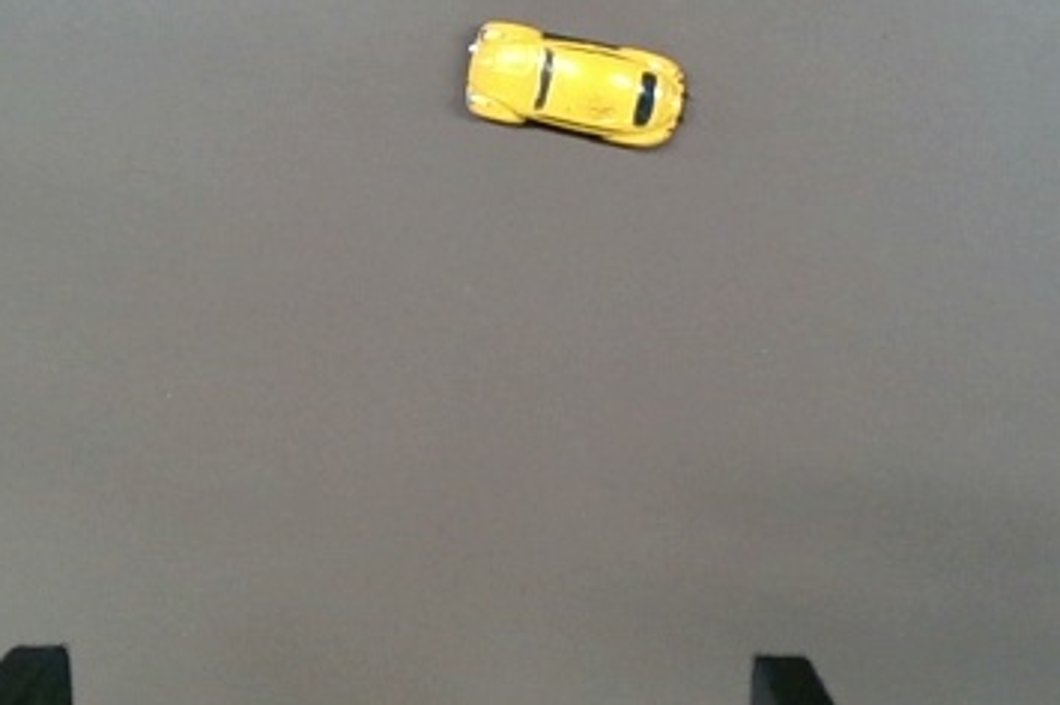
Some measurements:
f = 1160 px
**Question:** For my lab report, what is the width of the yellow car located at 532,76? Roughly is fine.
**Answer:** Around 4 cm

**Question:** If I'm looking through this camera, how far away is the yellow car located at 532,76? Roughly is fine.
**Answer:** Around 56 cm

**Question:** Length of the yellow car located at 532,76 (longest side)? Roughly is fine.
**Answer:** Around 11 cm

